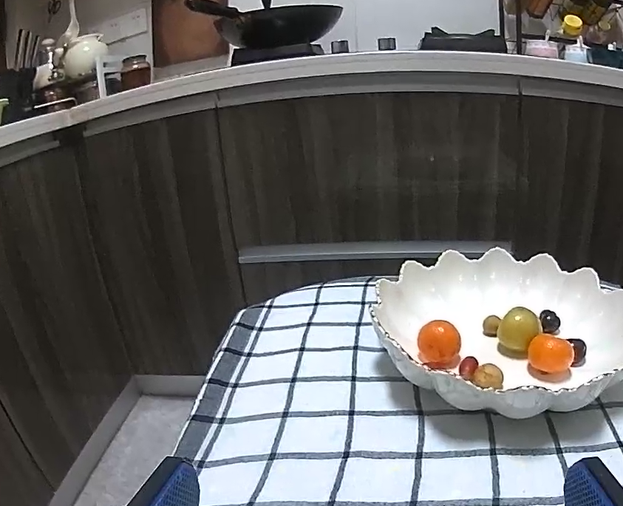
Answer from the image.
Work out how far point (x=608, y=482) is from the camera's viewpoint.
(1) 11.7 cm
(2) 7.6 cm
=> 2
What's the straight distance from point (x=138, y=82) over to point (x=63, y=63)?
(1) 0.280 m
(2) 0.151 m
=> 1
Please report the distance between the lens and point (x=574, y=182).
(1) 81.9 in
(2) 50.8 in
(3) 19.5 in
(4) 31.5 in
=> 4
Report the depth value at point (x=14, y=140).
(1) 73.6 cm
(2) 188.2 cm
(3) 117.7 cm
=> 1
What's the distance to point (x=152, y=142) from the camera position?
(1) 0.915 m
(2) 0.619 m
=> 1
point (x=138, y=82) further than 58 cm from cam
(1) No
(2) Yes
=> 2
